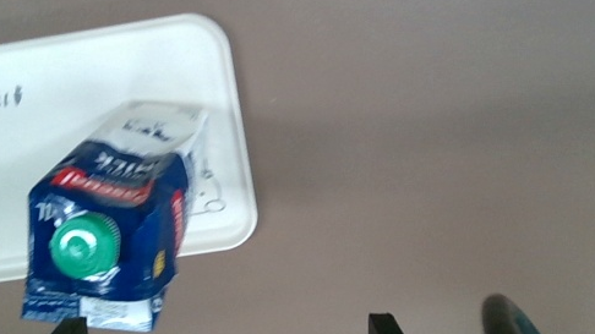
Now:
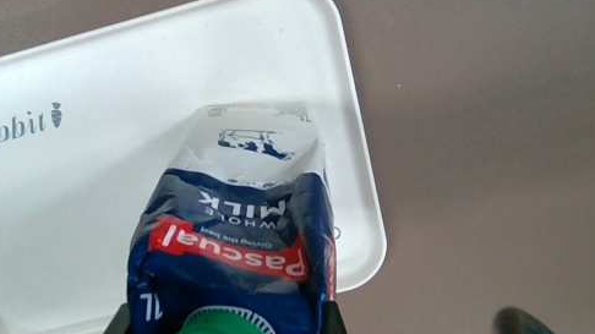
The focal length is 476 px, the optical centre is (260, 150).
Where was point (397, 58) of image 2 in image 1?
[273, 80]
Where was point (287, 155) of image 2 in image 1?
[168, 139]
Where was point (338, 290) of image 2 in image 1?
[220, 249]
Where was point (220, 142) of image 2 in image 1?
[126, 126]
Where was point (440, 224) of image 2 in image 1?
[301, 207]
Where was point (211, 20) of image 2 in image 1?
[137, 39]
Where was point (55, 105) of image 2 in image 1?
[18, 88]
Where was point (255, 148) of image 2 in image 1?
[148, 132]
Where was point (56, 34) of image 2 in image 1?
[23, 36]
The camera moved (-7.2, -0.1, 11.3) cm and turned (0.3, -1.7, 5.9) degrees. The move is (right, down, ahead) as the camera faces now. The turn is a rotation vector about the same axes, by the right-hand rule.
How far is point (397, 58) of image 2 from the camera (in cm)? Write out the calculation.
In image 1: (273, 80)
Lens distortion: small
Corrected for the turn = (273, 80) rotated by (-0.3, 1.7, -5.9) degrees = (280, 81)
Parallax in x = 280 - 397 = -117 px
Pixels from centre = 280 - 260 = 20 px
Depth = (focal length · move right - pixels from centre · move ahead) / parallax = (476 · (-7.2) - 20 · 11.3) / (-117) = (-3427.2 - 226) / (-117) = -3653.2 / (-117) = 31.2 cm
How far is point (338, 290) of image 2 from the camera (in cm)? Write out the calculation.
In image 1: (220, 249)
Lens distortion: small
Corrected for the turn = (220, 249) rotated by (-0.3, 1.7, -5.9) degrees = (245, 254)
Parallax in x = 245 - 338 = -93 px
Pixels from centre = 245 - 260 = -15 px
Depth = (focal length · move right - pixels from centre · move ahead) / parallax = (476 · (-7.2) - (-15) · 11.3) / (-93) = (-3427.2 - (-169.5)) / (-93) = -3257.7 / (-93) = 35.0 cm
